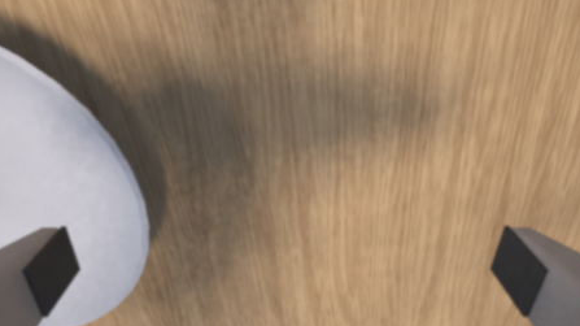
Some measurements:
The point at (147, 111) has a depth from the camera of 17.7 centimeters.
Of the point at (406, 174) and the point at (261, 279), the shallower in depth is the point at (406, 174).
Relative to the camera, the point at (493, 198) sits at a depth of 20.5 centimeters.
Depth comparison of the point at (349, 59) and the point at (572, 207): the farther is the point at (572, 207).
The image puts the point at (149, 12) at a depth of 15.8 centimeters.
